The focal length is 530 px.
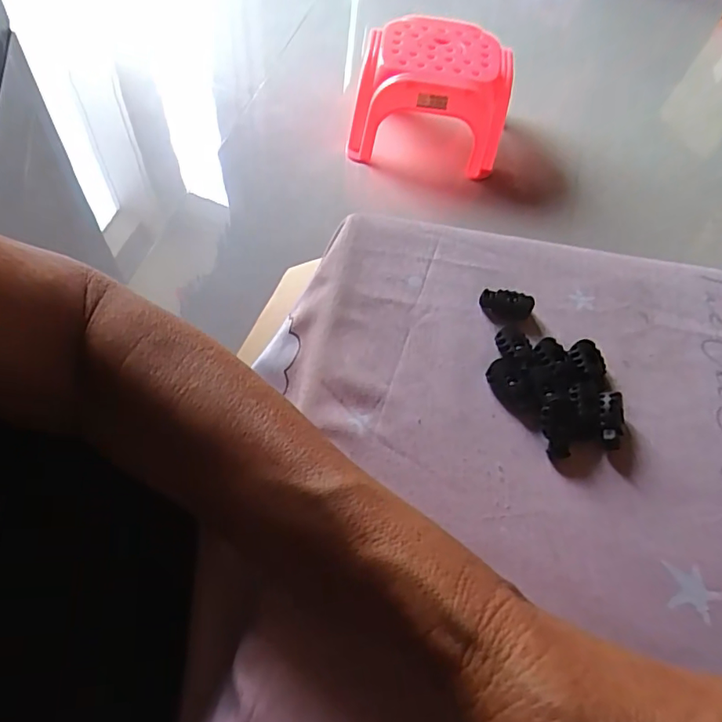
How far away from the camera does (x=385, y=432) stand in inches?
10.23

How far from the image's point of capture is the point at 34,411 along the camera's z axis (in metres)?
0.21

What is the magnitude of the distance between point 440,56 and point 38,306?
3.442 feet

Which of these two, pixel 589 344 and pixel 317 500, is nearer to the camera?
pixel 317 500

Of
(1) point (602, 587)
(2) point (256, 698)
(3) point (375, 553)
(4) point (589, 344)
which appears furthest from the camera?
(4) point (589, 344)

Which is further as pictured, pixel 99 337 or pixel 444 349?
pixel 444 349

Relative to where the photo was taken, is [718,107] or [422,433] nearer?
[422,433]

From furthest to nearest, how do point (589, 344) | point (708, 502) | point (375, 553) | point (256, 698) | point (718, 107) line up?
1. point (718, 107)
2. point (589, 344)
3. point (708, 502)
4. point (256, 698)
5. point (375, 553)

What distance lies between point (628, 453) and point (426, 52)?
1.00 m

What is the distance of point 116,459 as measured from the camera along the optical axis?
0.23 meters

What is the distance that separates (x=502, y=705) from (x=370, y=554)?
5.4 centimetres

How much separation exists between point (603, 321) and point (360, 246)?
0.15m

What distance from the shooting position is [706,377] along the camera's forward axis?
11.66 inches

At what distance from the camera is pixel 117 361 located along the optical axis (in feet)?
0.69

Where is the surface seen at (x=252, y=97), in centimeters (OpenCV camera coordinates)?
(-25.5, -61.1, 123.1)

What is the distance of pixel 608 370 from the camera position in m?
0.29

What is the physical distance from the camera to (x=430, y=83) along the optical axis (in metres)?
1.00

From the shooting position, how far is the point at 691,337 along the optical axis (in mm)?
311

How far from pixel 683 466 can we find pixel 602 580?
0.08m

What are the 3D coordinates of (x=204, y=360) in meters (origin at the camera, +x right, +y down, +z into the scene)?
(-0.066, 0.000, 0.220)

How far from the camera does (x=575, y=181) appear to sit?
1.20 m

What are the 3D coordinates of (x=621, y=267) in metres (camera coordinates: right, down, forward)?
(0.157, -0.056, 0.334)

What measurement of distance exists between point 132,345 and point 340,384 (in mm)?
103
